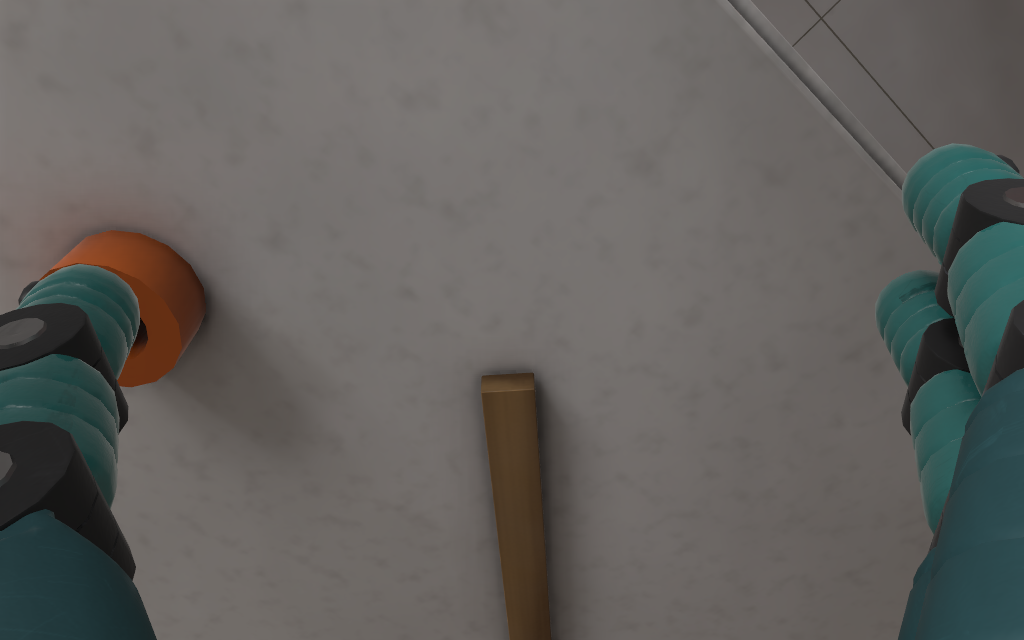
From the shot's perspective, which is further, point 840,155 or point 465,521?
point 465,521

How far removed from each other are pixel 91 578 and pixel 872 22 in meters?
1.353

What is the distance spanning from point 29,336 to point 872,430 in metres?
0.445

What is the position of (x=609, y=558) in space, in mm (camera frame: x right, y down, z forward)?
(67, 163, 498)

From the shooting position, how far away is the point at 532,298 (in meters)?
0.387

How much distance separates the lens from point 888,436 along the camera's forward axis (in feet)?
1.448

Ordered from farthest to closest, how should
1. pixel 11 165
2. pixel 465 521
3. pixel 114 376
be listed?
pixel 465 521 > pixel 11 165 > pixel 114 376

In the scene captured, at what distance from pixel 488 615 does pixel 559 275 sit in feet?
0.937

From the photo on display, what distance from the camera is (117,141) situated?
0.339 m

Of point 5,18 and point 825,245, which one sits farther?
point 825,245

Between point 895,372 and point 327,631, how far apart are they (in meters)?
0.427

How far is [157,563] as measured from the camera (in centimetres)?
49.7

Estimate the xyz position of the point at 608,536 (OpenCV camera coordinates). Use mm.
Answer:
(65, 145, 487)

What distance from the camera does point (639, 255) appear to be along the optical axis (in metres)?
0.374

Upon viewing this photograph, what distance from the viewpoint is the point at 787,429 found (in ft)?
1.436

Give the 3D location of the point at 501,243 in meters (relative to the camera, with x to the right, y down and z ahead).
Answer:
(-0.005, -0.039, 0.369)

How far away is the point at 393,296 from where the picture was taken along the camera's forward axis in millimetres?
385

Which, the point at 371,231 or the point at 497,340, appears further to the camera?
the point at 497,340

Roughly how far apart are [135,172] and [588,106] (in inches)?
8.54

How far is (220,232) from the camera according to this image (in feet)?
1.196

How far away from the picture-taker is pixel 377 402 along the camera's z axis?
424 millimetres

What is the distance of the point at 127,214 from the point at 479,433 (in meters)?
0.222

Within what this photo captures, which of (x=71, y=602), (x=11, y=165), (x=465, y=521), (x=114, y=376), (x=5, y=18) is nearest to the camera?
(x=71, y=602)
